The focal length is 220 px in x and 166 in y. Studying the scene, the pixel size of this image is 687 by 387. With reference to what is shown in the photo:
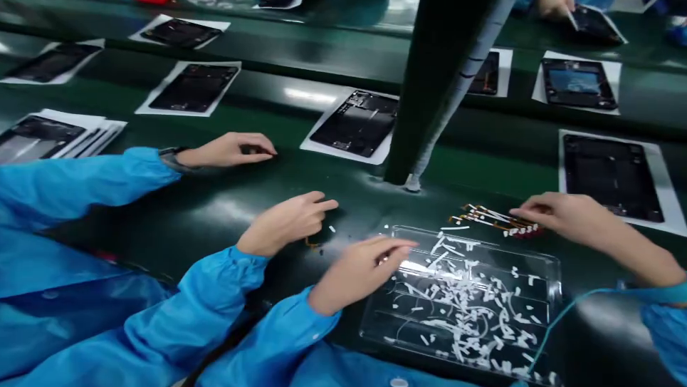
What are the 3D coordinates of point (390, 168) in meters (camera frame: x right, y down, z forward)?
(0.082, -0.056, 0.372)

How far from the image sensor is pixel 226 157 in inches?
16.88

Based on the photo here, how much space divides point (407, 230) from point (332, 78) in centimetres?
58.6

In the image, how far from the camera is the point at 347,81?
0.609 metres

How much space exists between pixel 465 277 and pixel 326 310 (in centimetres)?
23.0

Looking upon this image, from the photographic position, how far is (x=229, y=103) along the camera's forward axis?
0.631 metres

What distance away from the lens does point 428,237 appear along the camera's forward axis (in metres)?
0.380

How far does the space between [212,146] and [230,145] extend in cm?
3.0

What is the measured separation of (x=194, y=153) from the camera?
42.0cm

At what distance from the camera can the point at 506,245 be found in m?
0.355

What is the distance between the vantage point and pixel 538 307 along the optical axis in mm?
308

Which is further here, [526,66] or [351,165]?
[526,66]

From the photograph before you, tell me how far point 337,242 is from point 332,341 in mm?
190

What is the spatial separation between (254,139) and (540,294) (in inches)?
23.78

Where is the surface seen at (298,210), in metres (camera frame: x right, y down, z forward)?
(-0.063, 0.033, 0.324)

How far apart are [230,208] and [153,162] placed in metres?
0.159

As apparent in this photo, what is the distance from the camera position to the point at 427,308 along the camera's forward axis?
12.72 inches

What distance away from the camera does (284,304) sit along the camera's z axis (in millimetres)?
277

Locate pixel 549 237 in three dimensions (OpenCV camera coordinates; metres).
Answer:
(0.363, 0.102, 0.358)
